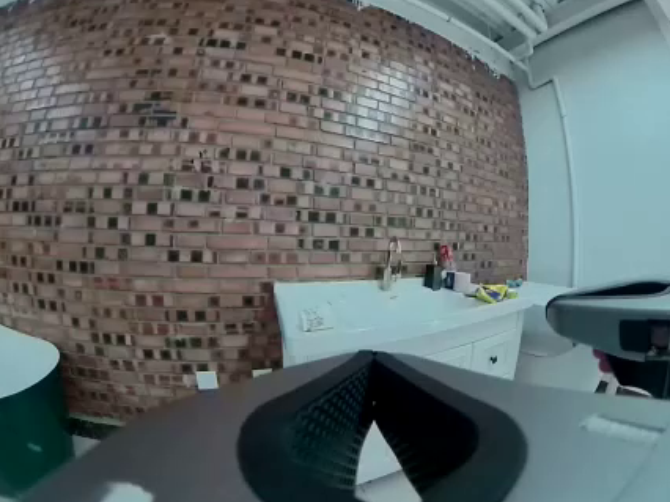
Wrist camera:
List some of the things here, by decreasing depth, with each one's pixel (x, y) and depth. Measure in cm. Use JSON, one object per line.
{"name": "white toilet", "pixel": [546, 358], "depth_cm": 112.0}
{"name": "metal faucet", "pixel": [390, 274], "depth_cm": 110.3}
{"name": "yellow cloth", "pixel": [485, 293], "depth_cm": 93.8}
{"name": "white wall outlet", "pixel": [205, 380], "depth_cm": 80.1}
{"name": "white soap dish", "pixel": [313, 318], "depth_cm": 58.4}

